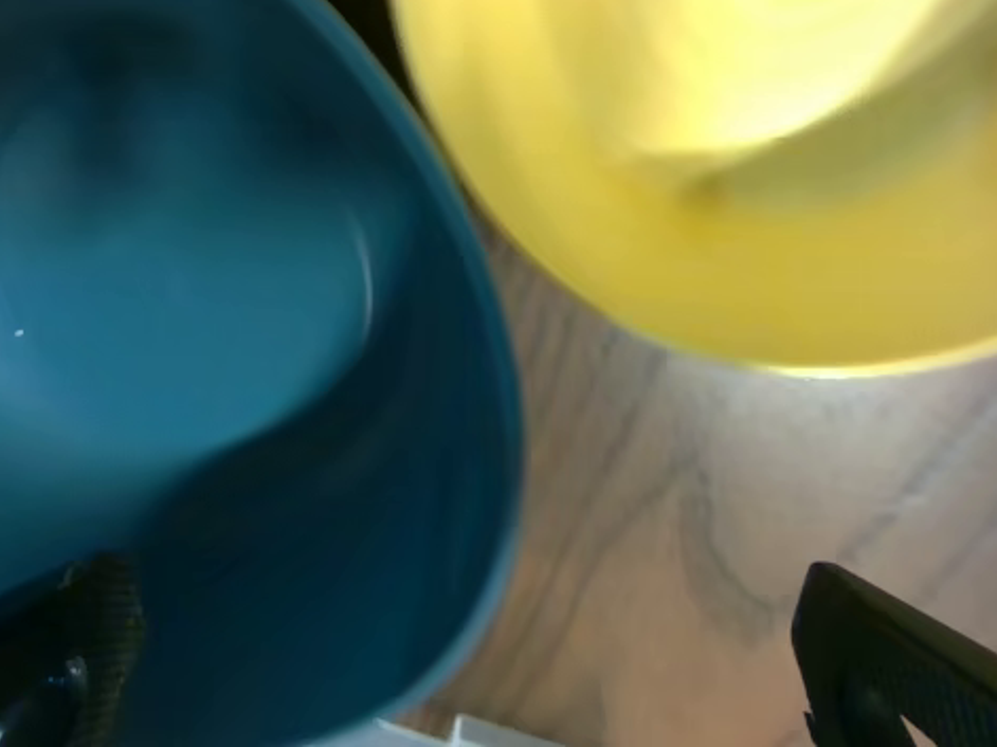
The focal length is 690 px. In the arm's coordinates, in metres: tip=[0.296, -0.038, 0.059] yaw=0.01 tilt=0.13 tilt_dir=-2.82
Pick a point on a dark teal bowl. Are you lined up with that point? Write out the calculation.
Dark teal bowl: pixel (151, 354)
Going straight down, the gripper lands at: (471, 522)
Offset right in the picture ≈ -0.085 m
Offset up in the picture ≈ 0.001 m
Picture right, in the arm's axes = (cos(yaw), sin(yaw)) = (cos(0.01), sin(0.01)) = (1.000, 0.010)
Picture up, in the arm's axes = (-sin(yaw), cos(yaw)) = (-0.010, 1.000)
Move = offset right · picture right + offset up · picture up = -0.085 · (1.000, 0.010) + 0.001 · (-0.010, 1.000) = (-0.085, 0.000) m
Goal = tip + move = (0.296, -0.038) + (-0.085, 0.000) = (0.211, -0.038) m
Distance to move = √((-0.085)² + 0.000²) = 0.085 m
Lined up (within 0.02 m)? 0.085 ≥ 0.02, so no
